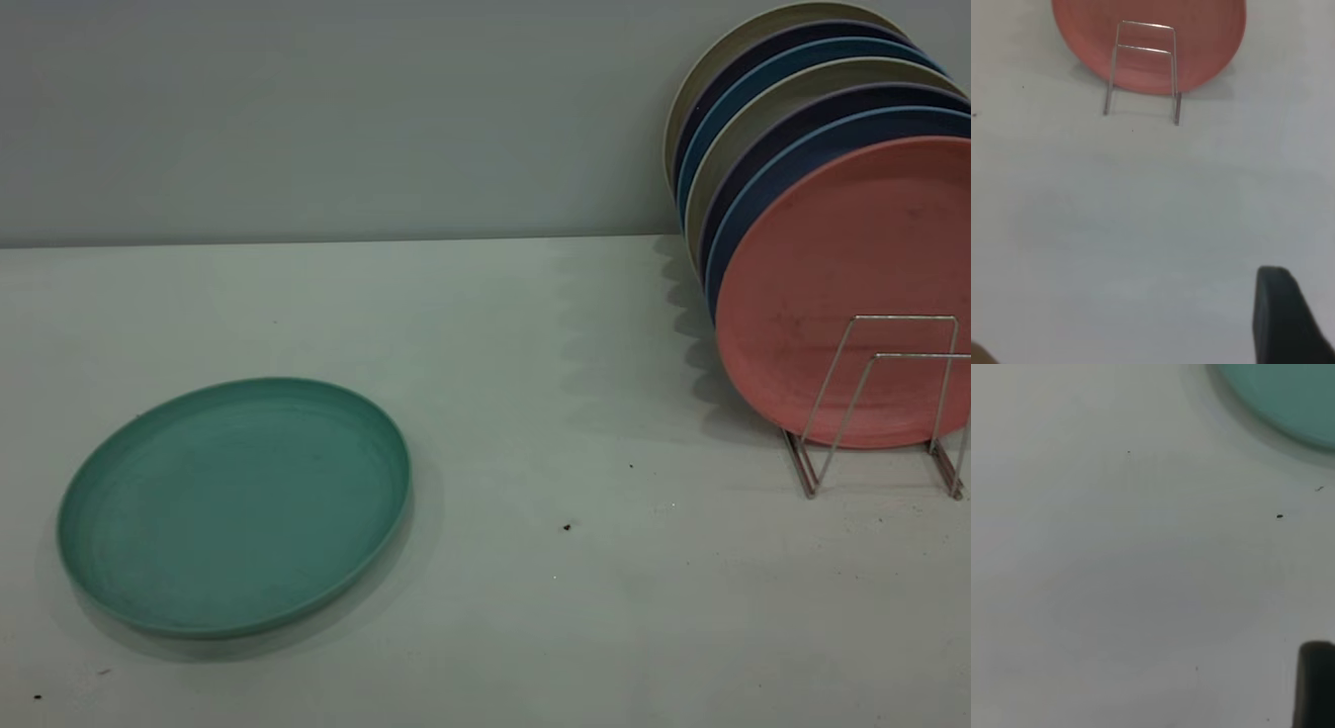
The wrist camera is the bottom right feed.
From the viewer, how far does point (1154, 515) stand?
18.57 inches

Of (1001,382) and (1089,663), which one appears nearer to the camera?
(1089,663)

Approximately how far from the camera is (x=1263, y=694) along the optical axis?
423 mm

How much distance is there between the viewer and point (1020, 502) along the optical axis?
1.572 feet

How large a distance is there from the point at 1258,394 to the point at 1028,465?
15.5cm

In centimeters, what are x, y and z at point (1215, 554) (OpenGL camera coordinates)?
(3.7, -0.5, -45.9)

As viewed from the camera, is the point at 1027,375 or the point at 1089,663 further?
the point at 1027,375

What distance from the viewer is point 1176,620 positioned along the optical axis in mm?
443

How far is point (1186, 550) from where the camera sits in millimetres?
460

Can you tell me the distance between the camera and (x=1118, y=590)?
45.2 centimetres

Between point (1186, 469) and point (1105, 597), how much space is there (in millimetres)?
97

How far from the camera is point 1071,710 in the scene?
0.425 metres

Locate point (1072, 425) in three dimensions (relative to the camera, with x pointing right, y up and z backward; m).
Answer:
(-0.052, 0.078, -0.501)

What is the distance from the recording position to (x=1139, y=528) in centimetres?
46.8

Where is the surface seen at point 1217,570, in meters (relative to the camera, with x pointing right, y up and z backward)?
(0.038, -0.015, -0.454)

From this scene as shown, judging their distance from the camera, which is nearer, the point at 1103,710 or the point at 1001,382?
the point at 1103,710

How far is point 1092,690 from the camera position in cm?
42.9

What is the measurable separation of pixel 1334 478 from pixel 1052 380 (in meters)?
0.197

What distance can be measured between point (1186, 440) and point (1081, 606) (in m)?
0.127

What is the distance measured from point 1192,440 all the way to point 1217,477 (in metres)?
0.031

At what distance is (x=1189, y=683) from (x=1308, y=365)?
228 mm
